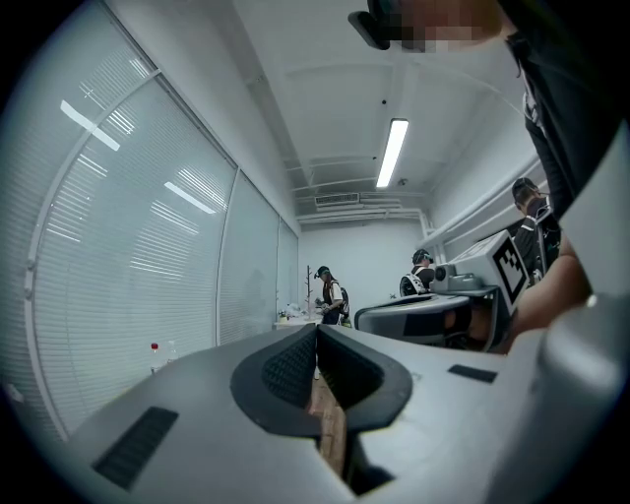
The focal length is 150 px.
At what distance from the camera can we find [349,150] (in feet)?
7.56

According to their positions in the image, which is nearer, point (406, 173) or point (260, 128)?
point (260, 128)

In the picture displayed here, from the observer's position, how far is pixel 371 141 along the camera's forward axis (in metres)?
2.10

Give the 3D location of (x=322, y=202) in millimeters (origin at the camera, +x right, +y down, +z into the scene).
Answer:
(142, -1034, 3019)

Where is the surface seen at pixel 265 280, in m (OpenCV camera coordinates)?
(-0.651, 0.371, 1.847)

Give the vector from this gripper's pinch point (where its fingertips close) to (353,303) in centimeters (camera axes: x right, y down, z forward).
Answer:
(83.8, 110.5, 302.0)

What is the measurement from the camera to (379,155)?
2.35m

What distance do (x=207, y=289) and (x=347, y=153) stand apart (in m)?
2.87

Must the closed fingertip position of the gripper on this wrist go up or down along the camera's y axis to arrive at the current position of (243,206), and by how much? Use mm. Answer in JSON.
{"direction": "up", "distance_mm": 538}

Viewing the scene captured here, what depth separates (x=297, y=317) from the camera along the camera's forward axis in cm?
236.4

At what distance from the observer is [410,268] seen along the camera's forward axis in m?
3.17

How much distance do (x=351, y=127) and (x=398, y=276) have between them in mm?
3125

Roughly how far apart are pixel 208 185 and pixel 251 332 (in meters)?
1.48

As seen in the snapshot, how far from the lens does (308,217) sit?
3.31m

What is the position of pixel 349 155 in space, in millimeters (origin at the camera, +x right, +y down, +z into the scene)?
(628, -1770, 2406)

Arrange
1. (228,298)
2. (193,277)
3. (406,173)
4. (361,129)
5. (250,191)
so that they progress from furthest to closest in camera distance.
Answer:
(406,173)
(361,129)
(250,191)
(228,298)
(193,277)

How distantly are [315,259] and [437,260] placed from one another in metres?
2.85

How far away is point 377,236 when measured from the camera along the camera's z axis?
11.380ft

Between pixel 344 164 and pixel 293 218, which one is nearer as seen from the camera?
pixel 344 164

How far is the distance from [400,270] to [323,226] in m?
2.13

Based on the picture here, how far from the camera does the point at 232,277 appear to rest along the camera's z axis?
1.25 m

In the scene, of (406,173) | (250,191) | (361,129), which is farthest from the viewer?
(406,173)

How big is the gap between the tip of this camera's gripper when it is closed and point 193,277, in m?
1.13

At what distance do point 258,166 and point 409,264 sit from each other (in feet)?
11.86

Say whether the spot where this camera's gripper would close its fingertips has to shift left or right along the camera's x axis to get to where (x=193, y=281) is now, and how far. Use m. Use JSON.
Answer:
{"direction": "left", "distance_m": 0.848}

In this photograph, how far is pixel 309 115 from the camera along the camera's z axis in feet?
5.56

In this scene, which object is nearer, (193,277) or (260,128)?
(193,277)
